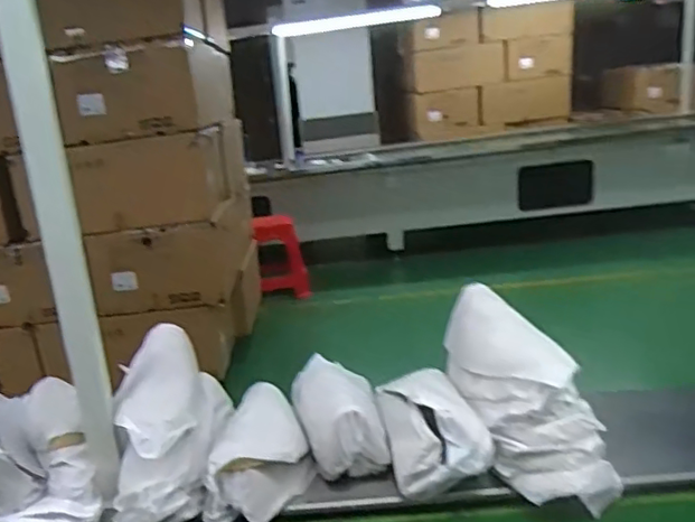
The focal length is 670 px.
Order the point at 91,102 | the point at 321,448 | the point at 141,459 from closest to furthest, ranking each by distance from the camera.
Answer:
the point at 141,459
the point at 321,448
the point at 91,102

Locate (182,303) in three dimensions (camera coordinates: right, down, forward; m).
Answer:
(-0.635, 0.162, 2.543)

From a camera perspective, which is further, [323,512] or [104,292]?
[104,292]

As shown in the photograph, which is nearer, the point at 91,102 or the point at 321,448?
the point at 321,448

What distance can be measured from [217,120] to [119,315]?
2.861 ft

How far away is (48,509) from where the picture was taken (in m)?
0.846

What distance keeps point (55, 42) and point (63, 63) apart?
6.4cm

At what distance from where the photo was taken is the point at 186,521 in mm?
830

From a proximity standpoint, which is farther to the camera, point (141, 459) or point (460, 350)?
point (460, 350)

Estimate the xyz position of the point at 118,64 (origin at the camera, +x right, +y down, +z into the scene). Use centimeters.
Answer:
(-74.5, -63.7, 214.4)

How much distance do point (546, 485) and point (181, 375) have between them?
1.574 ft

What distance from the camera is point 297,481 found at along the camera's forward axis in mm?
885

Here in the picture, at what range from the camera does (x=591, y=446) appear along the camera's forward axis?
0.840 m

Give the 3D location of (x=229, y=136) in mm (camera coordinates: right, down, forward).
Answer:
(-501, -529, 2838)

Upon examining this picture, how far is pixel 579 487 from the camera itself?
32.16 inches

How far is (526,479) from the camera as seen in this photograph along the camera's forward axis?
2.742 ft

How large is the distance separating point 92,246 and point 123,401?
1.428m

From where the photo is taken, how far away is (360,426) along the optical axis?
863 mm

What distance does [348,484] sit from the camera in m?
0.939

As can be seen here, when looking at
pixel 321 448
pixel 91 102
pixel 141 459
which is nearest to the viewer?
pixel 141 459

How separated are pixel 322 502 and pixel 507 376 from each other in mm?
306

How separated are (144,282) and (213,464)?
5.571 ft

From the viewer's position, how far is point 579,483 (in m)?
0.818
